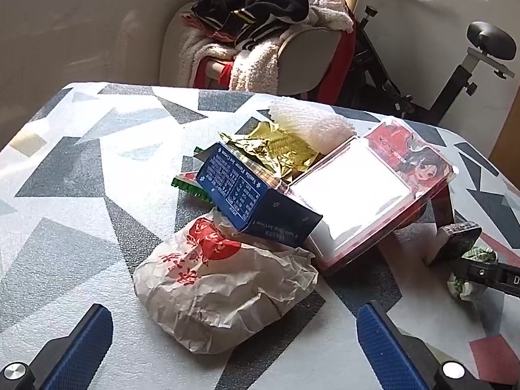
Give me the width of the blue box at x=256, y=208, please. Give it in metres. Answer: 0.041 m
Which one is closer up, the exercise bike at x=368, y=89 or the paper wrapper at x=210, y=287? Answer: the paper wrapper
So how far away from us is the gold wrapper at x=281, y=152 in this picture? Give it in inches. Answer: 15.4 in
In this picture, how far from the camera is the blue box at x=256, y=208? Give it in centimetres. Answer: 22.4 cm
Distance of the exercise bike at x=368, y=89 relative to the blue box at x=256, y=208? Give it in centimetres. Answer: 125.3 cm
